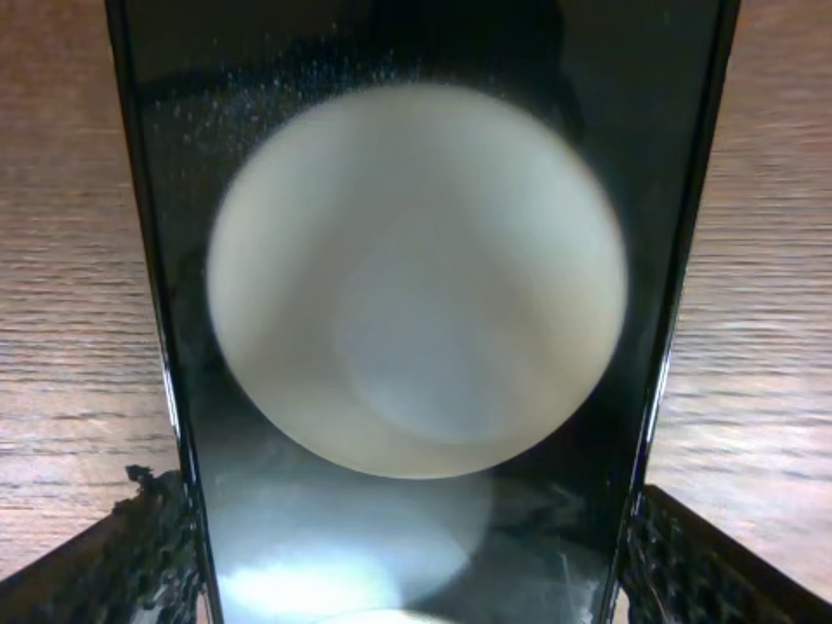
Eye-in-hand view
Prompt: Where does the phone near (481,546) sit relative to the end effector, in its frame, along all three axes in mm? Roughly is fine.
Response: right by 11 mm, down by 3 mm, back by 5 mm

